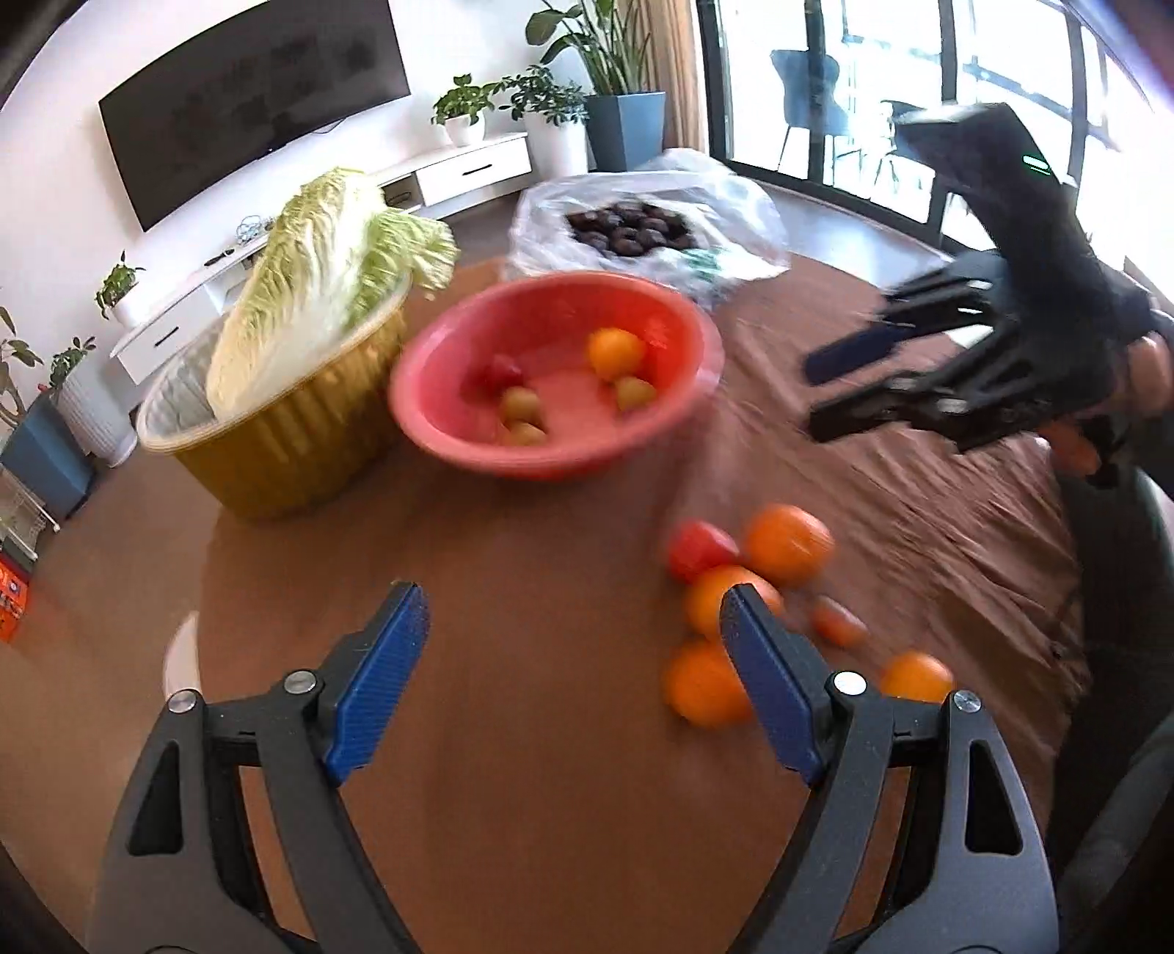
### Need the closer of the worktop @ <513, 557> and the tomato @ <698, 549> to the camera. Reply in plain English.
Between the worktop @ <513, 557> and the tomato @ <698, 549>, the one that comes first in depth is the tomato.

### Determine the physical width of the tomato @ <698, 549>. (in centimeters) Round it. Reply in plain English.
The tomato @ <698, 549> has a width of 3 cm.

